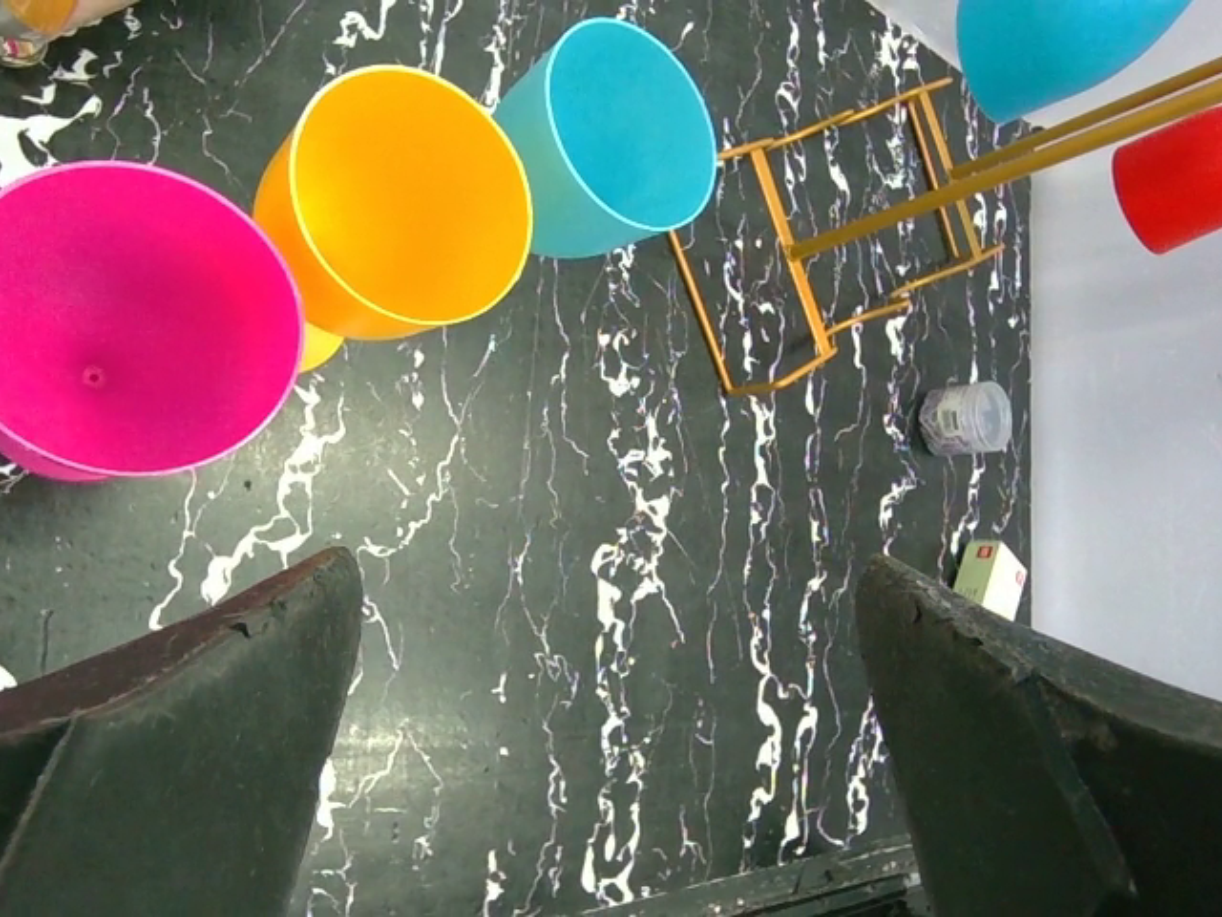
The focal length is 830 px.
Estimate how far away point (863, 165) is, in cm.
69.1
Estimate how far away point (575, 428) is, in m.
0.50
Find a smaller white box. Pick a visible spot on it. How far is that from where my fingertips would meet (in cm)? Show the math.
Where the fingertips would meet: pixel (605, 565), depth: about 14.9 cm
Smaller white box: pixel (990, 581), depth: about 70.8 cm
Ahead = object depth - fingertip depth = 70.8 - 14.9 = 55.9 cm
Right of the fingertips: about 32.2 cm
Down from the fingertips: about 8.1 cm
Distance = sqrt(ahead^2 + right^2 + down^2) = sqrt(55.9^2 + 32.2^2 + 8.1^2) = 65.0 cm
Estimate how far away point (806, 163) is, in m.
0.65
